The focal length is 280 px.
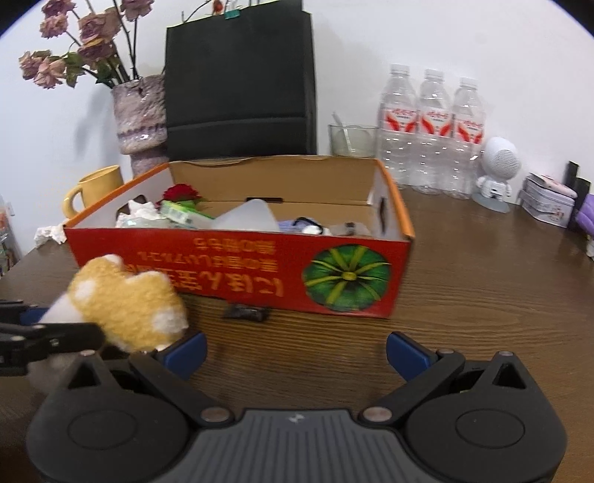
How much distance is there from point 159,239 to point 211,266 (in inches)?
1.83

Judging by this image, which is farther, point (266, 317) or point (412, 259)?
point (412, 259)

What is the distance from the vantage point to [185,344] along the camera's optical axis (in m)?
0.110

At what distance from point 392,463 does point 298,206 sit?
365mm

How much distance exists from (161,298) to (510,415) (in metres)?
0.182

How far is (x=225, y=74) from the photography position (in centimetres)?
34.2

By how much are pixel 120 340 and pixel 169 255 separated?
7.6 centimetres

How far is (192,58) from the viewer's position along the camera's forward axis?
1.084 ft

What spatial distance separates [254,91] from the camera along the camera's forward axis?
35.0 centimetres

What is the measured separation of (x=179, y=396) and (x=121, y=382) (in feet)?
0.100

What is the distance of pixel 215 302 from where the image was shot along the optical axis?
223mm

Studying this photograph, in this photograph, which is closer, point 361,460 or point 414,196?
point 361,460

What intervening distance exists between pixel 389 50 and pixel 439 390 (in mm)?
519

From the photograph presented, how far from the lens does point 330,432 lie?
0.050 m

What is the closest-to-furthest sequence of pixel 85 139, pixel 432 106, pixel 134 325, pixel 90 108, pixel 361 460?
pixel 361 460 < pixel 134 325 < pixel 432 106 < pixel 90 108 < pixel 85 139

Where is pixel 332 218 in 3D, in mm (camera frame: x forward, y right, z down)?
(348, 43, -63)

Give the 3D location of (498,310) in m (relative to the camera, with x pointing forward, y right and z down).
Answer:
(0.202, 0.183, 0.039)

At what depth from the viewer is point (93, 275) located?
0.159 metres

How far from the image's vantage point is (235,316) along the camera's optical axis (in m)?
0.206

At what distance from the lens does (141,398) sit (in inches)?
2.16

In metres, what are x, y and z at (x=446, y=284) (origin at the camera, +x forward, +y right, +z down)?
(0.236, 0.141, 0.016)

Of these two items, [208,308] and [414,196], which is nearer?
[208,308]

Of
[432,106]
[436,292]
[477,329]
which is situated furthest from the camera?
[432,106]
